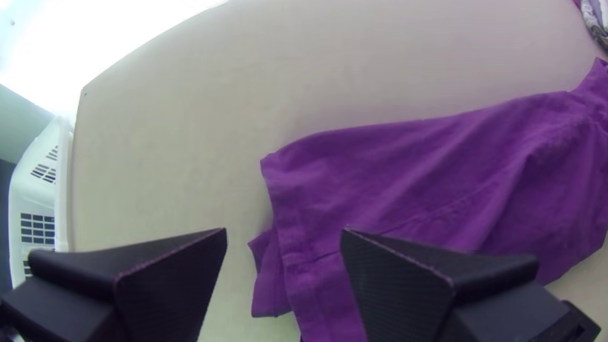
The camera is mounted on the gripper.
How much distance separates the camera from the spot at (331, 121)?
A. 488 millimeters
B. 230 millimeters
B
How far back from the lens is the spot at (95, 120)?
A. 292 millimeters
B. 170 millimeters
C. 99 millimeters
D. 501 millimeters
A
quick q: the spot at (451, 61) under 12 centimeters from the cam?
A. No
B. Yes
A
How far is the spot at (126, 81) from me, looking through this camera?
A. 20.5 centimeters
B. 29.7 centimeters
B
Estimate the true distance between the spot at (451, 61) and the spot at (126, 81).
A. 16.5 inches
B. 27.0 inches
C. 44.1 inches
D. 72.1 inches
A
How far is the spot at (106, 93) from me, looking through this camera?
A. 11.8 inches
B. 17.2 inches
A
